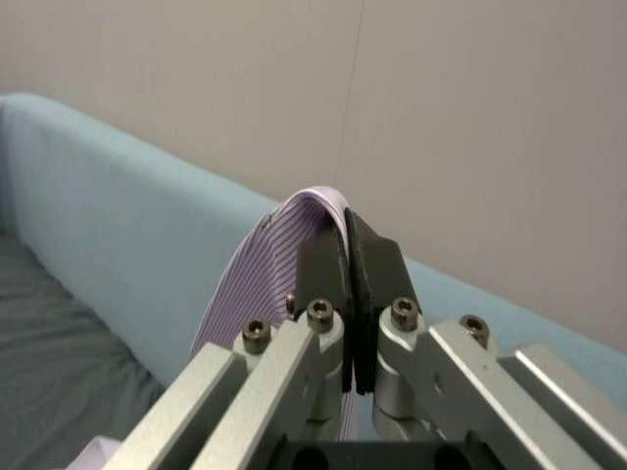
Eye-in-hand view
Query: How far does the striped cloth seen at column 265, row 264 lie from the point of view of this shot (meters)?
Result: 0.153 meters
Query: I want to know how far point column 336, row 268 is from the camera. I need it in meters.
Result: 0.107 meters
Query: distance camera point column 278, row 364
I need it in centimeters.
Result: 7.2 centimeters
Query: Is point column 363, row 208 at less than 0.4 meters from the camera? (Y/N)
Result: N
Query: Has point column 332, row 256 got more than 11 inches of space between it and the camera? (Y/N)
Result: N
